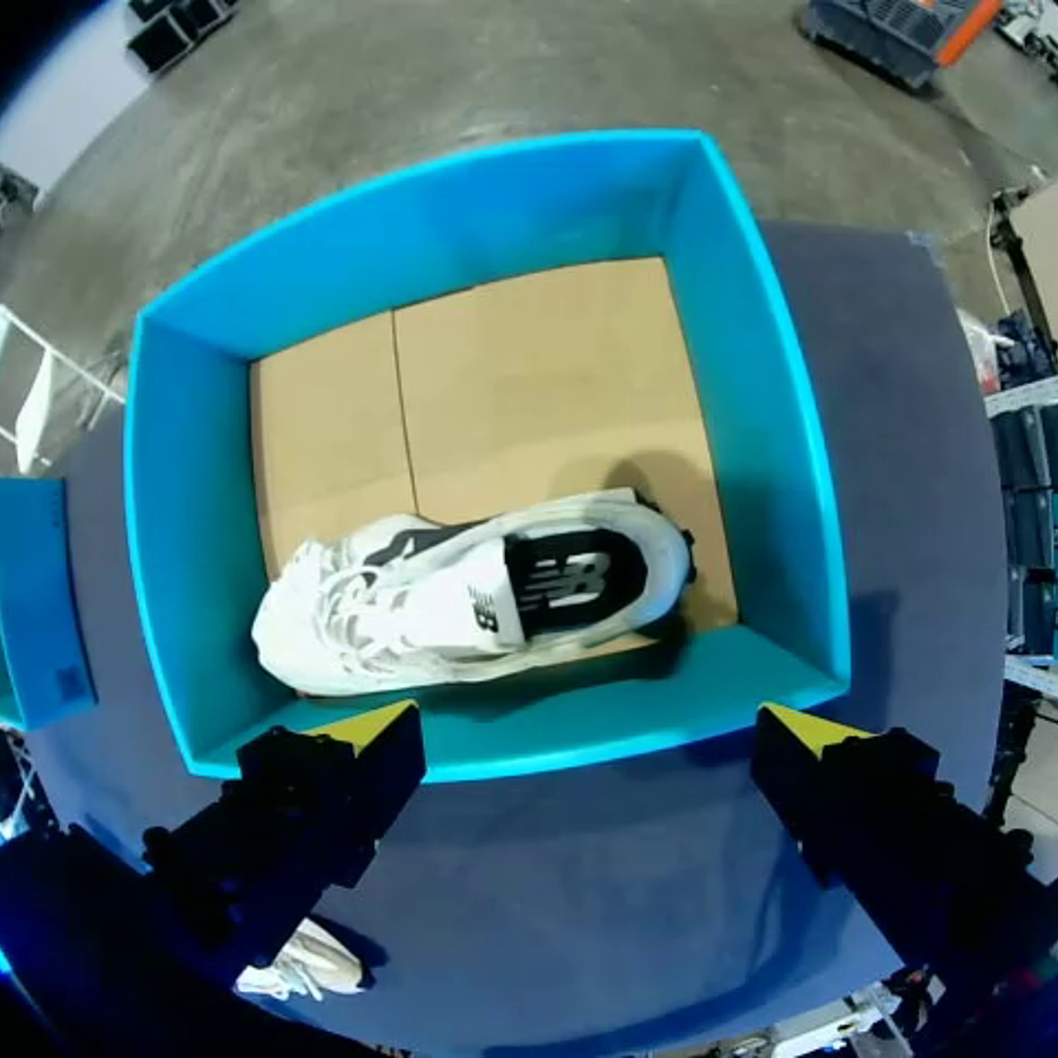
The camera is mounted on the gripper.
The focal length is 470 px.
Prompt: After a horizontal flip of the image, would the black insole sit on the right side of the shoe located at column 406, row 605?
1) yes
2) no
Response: 2)

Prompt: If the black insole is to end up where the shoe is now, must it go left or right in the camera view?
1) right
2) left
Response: 2)

